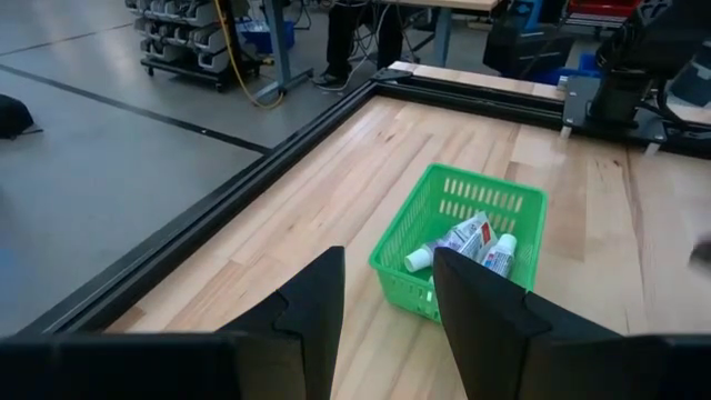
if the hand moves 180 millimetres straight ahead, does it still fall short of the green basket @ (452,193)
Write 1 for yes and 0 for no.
1
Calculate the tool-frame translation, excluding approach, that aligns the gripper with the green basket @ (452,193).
right: 85 millimetres and down: 61 millimetres
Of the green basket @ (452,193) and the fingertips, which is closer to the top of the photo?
the green basket @ (452,193)
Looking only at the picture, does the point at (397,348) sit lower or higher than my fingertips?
lower
